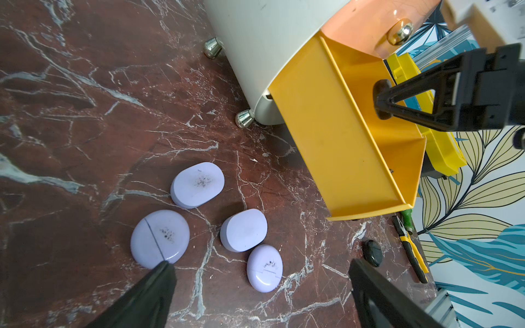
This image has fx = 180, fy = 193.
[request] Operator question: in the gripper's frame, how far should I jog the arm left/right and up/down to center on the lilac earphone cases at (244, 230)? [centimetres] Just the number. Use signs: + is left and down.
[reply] +2.1, +7.5
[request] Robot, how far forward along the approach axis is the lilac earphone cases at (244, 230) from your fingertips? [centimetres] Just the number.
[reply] 9.7
